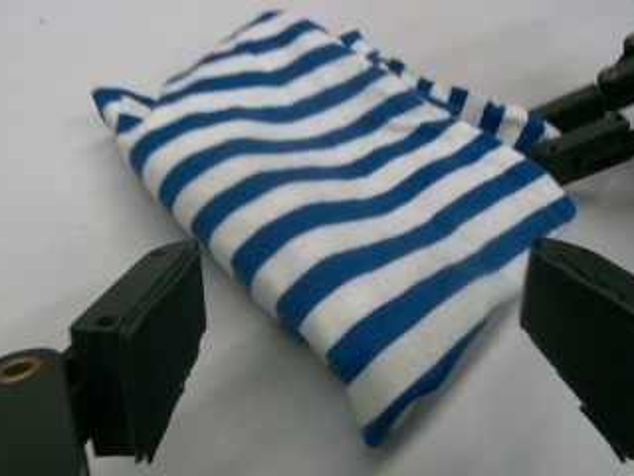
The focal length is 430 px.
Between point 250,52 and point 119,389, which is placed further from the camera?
point 250,52

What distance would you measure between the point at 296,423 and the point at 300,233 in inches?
2.13

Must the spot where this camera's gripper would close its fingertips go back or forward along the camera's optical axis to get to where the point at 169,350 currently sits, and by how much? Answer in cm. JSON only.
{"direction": "back", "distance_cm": 3.7}

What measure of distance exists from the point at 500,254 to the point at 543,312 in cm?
4.2

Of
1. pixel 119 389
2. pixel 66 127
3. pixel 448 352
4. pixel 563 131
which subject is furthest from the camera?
pixel 563 131

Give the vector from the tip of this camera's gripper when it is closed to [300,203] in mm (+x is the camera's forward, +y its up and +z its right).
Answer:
(21, 18, -15)

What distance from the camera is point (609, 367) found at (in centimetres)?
7.1

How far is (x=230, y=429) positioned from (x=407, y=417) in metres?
0.051

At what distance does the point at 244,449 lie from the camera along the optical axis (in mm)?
115

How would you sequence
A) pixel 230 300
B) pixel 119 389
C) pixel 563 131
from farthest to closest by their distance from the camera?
pixel 563 131 > pixel 230 300 > pixel 119 389

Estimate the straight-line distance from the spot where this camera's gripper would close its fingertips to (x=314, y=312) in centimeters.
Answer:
1.7

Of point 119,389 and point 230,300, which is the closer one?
point 119,389

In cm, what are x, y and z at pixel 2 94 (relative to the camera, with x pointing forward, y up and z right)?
(17.5, 5.9, -12.8)

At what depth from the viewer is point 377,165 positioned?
0.148 metres

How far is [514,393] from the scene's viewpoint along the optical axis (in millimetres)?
138

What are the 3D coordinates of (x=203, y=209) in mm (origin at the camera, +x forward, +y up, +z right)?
(121, 8, -32)

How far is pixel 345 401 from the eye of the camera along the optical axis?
12.7cm

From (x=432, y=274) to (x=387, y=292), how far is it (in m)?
0.022

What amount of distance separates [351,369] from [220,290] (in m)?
0.052

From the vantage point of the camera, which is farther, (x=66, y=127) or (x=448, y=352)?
(x=66, y=127)

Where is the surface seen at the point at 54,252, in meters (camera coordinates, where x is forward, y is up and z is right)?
(0.138, -0.005, -0.085)

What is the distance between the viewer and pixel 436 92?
0.647 feet

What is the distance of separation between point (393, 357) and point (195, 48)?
183 millimetres

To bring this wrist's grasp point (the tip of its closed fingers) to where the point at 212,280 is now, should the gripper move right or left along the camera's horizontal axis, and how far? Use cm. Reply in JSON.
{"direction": "left", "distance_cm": 4.4}

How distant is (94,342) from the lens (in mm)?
62

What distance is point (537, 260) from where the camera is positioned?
8.8cm

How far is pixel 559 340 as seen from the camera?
0.083m
